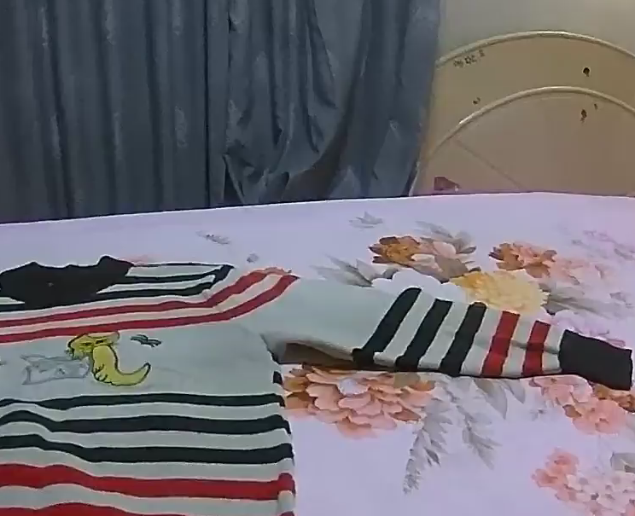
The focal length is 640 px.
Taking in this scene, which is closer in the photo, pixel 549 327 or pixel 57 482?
pixel 57 482

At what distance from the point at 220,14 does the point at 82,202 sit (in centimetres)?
74.8

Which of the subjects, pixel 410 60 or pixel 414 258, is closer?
pixel 414 258

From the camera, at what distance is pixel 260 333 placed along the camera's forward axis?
0.591 meters

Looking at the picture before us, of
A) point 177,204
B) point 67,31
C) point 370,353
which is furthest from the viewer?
point 177,204

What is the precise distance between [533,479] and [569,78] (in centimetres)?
209.0

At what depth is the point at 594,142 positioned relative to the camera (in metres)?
2.252

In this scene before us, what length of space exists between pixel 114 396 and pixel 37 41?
5.492 feet

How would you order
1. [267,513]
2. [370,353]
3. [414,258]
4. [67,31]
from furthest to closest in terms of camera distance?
[67,31] → [414,258] → [370,353] → [267,513]

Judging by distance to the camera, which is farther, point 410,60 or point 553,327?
point 410,60

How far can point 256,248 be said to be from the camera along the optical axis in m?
0.844

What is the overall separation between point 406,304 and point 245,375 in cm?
21.7

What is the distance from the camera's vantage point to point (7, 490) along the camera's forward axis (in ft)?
1.160

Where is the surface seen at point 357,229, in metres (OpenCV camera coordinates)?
(0.058, -0.043, 0.930)

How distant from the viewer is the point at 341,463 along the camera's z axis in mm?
426

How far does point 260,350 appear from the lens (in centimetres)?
56.1

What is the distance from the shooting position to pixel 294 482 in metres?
0.403

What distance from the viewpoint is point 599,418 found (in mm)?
497

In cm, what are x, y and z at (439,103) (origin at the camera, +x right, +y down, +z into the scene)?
(42.5, -53.1, 210.7)

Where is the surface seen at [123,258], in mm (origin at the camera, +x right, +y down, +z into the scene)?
(-246, -2, 787)

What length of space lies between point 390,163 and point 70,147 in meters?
0.998

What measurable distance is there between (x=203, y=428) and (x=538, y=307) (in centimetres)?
42.7

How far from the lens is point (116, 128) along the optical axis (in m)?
1.906
